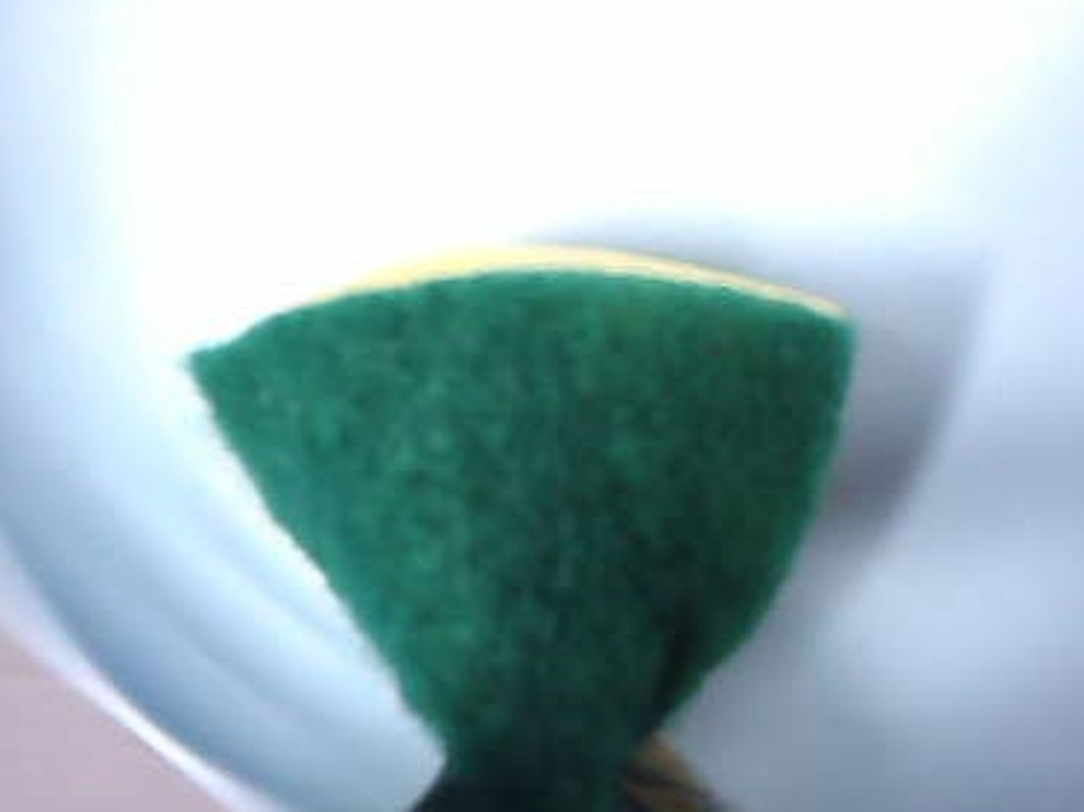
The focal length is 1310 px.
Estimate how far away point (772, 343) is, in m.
0.131
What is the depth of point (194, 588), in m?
0.227
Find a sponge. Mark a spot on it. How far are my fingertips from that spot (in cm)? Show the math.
Where the fingertips would meet: at (556, 744), depth ≈ 13.4 cm
Sponge: at (544, 457), depth ≈ 11.8 cm
Ahead = object depth - fingertip depth = 11.8 - 13.4 = -1.6 cm
Right of the fingertips ≈ -0.1 cm
Down from the fingertips ≈ -2.9 cm
Distance = √(ahead² + right² + down²) = √((-1.6)² + (-0.1)² + (-2.9)²) = 3.3 cm
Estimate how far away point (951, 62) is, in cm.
17.7
